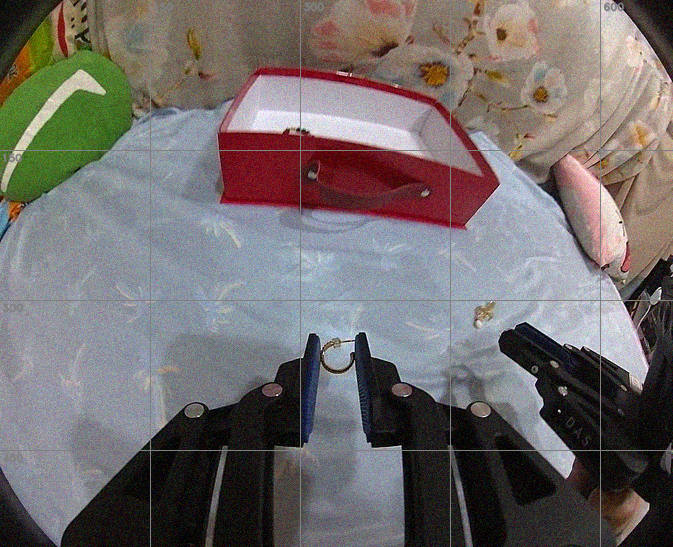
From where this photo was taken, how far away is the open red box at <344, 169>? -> 247 mm
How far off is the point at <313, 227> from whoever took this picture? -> 269 mm
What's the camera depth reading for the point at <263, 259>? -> 228 mm
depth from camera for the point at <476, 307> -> 247 mm
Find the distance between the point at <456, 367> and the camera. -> 199 mm
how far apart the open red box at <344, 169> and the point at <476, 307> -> 200 mm
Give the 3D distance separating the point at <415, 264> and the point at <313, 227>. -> 116 mm
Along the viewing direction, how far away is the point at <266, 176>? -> 247 mm
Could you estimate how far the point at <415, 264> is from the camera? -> 268 mm
